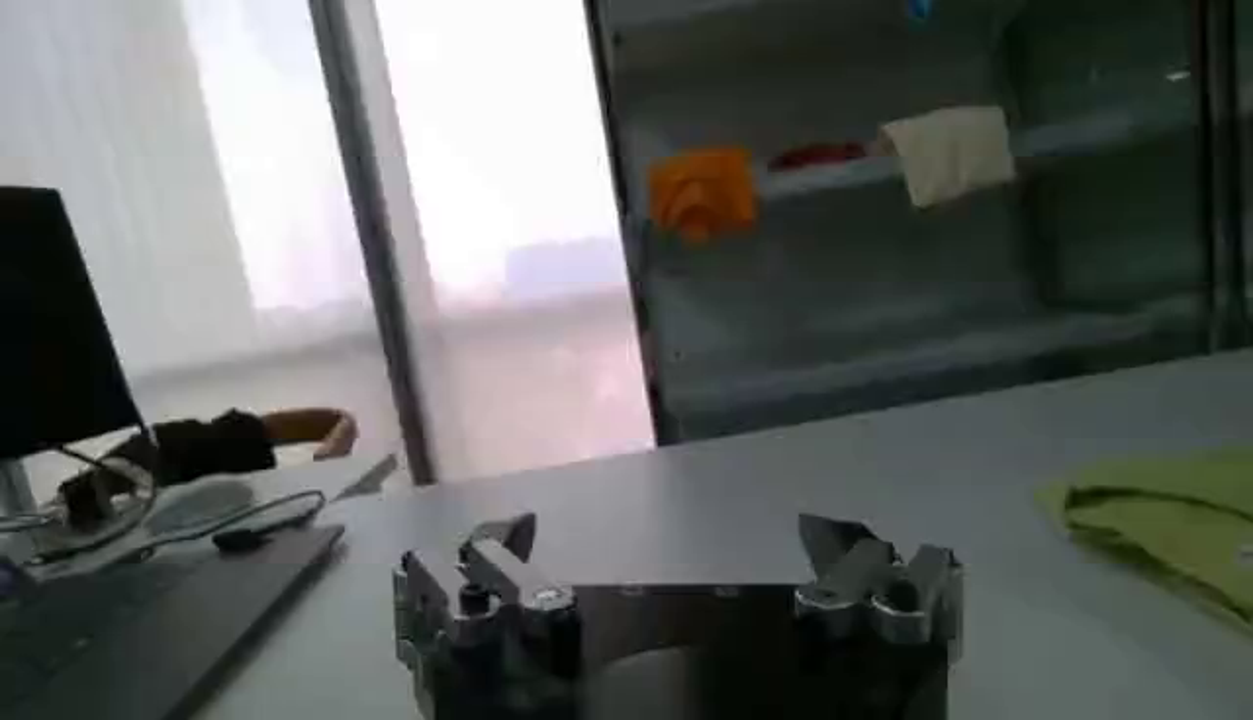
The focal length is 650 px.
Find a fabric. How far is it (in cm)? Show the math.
Pixel: (950, 143)
Edge pixels: (904, 165), (1008, 140)
Span in pixels = √((1008 - 904)² + (165 - 140)²) = 107 px
Real span ≈ 19.1 cm
Depth = focal length × real span / span in pixels = 650 × 19.1 / 107 = 116.0 cm
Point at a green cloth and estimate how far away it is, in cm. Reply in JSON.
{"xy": [1160, 513], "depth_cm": 35.1}
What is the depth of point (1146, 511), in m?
0.356
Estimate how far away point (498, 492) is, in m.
0.601
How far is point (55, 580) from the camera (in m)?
0.526
